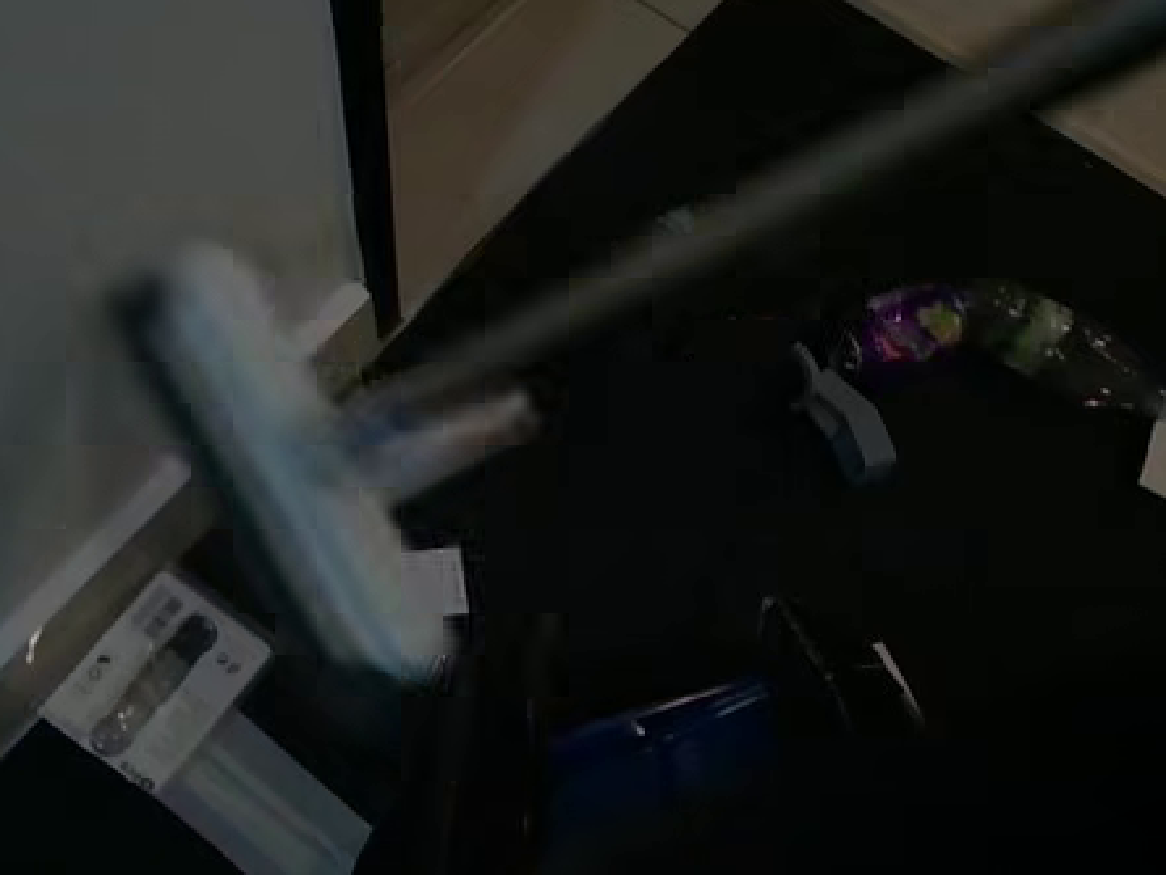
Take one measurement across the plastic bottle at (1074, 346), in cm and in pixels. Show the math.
True size: about 5.2 cm
Opposite edges: (1054, 387), (1087, 321)
Size in pixels = sqrt((1087 - 1054)^2 + (387 - 321)^2) = 74 px
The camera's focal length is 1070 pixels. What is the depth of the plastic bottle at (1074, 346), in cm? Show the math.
Depth = focal length * true size / size in pixels = 1070 * 5.2 / 74 = 75.2 cm
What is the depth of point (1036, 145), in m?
0.90
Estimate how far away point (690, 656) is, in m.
0.70
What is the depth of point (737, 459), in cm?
75.6
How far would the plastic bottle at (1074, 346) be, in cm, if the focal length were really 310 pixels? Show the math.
Depth = focal length * true size / size in pixels = 310 * 5.2 / 74 = 21.8 cm
